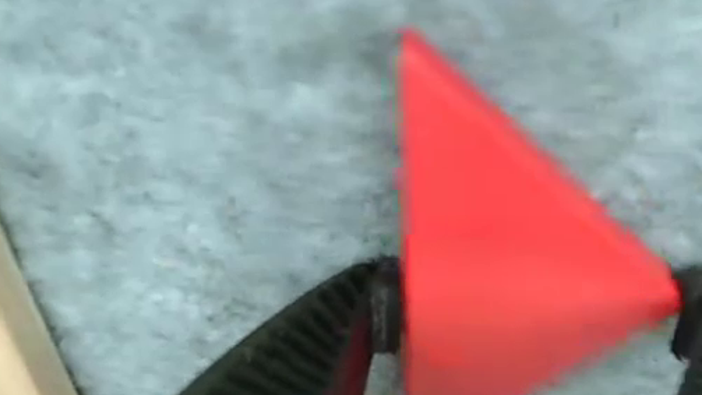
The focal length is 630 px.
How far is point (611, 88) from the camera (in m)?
0.093
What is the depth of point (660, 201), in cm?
10.4
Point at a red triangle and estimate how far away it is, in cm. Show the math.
Position in the image: (526, 284)
Endpoints: (405, 245), (635, 239)
Apparent size = sqrt((635 - 405)**2 + (245 - 239)**2) = 230 px
True size ~ 3.8 cm
Depth = focal length * true size / apparent size = 630 * 3.8 / 230 = 10.4 cm
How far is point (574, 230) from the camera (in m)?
0.099
